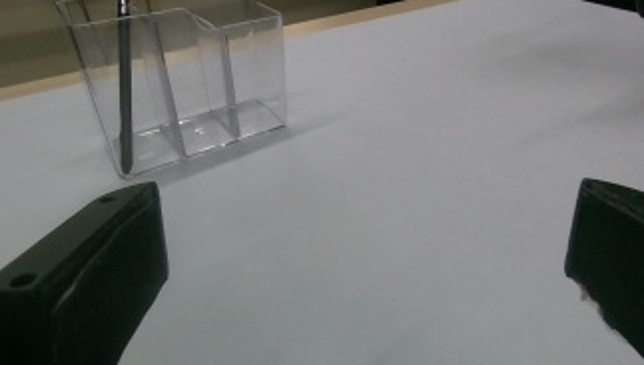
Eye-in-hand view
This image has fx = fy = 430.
Depth to the organizer at (174, 70), please. Report lengths in inches. Tell me briefly. Along the camera's viewing axis, the organizer at (174, 70) is 10.4 inches out.
Checking: how far is the surface at (72, 102) from my camera right now? Report lengths in inches. Tell me briefly. Seen from the camera, the surface at (72, 102) lies at a depth of 14.8 inches.
Check whether the distance from the camera to the surface at (333, 106) is below 11 inches. no
Please tell me the depth of the surface at (216, 64) as seen from the camera. Report lengths in inches. Tell me briefly. The depth of the surface at (216, 64) is 10.8 inches.
Range to the surface at (270, 24)? Report lengths in inches. Tell me briefly. The surface at (270, 24) sits 11.1 inches from the camera.
Distance, the surface at (363, 218) to the surface at (72, 102)? Report lengths in inches. Tell me briefly. Straight-line distance, the surface at (363, 218) to the surface at (72, 102): 11.3 inches.
Taking depth into account, what's the distance between the organizer at (174, 70) and the surface at (333, 106)? Report lengths in inches. Tell me briefly. The distance separating the organizer at (174, 70) and the surface at (333, 106) is roughly 5.6 inches.
